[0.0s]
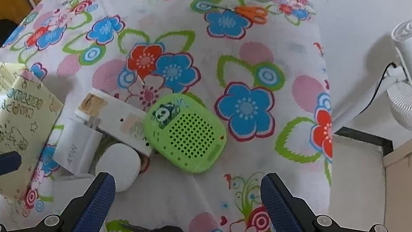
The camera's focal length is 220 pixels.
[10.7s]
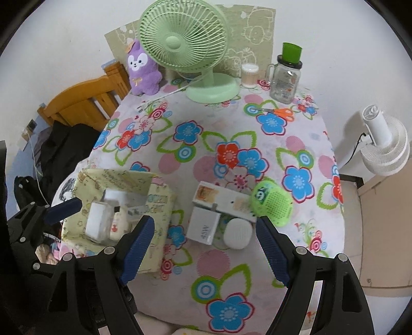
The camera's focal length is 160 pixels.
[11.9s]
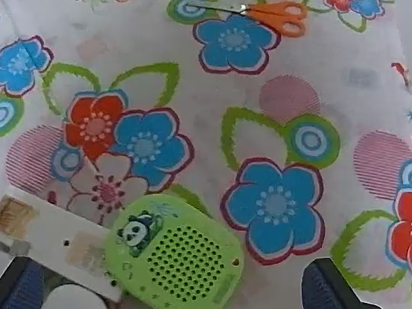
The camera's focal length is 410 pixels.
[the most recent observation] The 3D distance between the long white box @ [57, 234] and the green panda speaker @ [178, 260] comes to 8.9 cm.
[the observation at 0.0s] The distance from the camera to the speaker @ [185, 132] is 24.2 cm.
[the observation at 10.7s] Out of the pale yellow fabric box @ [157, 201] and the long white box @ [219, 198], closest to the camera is the pale yellow fabric box.
